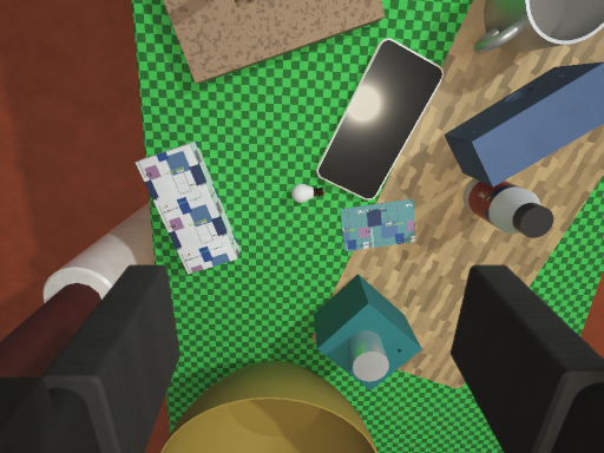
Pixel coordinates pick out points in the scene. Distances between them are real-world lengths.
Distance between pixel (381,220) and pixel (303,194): 0.10 m
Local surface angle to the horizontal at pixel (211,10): 0°
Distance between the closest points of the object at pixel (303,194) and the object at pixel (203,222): 0.08 m
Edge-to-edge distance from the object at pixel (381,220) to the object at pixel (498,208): 0.06 m
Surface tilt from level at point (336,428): 56°
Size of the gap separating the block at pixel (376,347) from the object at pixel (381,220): 0.03 m
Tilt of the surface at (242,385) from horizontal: 78°
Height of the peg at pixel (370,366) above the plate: 0.04 m
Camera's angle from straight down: 19°
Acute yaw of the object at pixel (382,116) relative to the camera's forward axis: 30°
